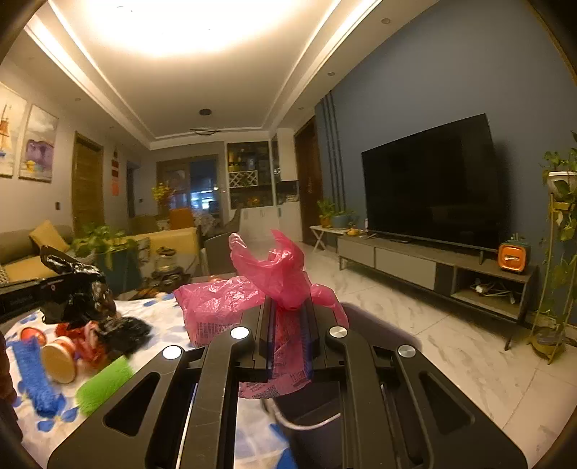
Of the spot at 109,178 and the spot at 319,308, the one sitting further away is the spot at 109,178.
The z-distance from the camera to the pink bag located at 273,284 is 10cm.
As the crow flies, the pink bag located at 273,284 to the spot at 218,136 is 534cm.
The real-world distance between the spot at 113,134 and the spot at 442,285 is approximately 483cm.
Weighing the spot at 442,285 against the spot at 218,136 for camera distance, the nearer is the spot at 442,285.
The distance between the camera and the spot at 113,134 comes out to 273cm.
